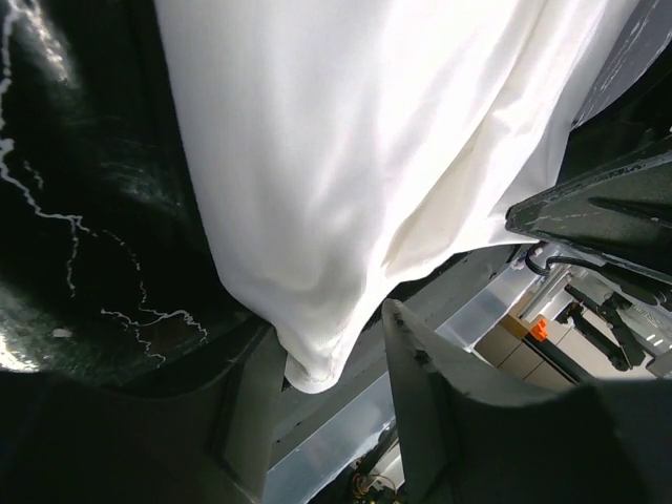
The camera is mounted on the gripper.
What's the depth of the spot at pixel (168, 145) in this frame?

About 7.8 centimeters.

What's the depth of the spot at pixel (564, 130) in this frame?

About 20.8 centimeters.

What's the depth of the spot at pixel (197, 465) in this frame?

About 6.1 centimeters.

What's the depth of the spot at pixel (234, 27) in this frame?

About 6.6 centimeters.

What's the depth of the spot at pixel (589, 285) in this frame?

About 130.3 centimeters.

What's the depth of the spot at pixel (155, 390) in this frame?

About 6.6 centimeters.

